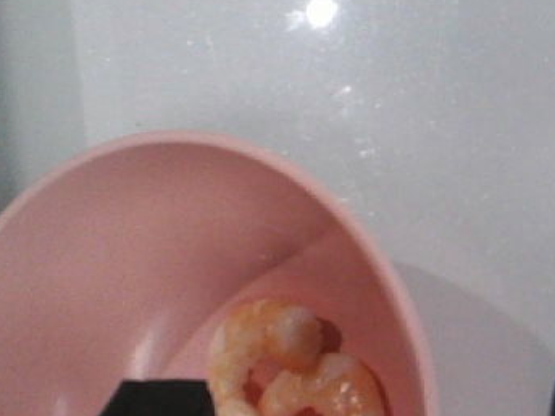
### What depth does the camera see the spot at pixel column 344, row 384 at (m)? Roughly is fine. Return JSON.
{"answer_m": 0.20}

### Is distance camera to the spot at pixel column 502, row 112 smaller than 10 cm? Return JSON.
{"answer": false}

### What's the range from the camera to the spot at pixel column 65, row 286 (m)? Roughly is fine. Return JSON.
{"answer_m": 0.22}

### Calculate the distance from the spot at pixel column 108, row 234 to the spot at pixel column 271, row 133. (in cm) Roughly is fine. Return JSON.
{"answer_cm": 6}

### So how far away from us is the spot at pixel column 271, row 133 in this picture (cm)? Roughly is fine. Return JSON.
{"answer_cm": 24}

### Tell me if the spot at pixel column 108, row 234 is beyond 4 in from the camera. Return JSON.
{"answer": true}

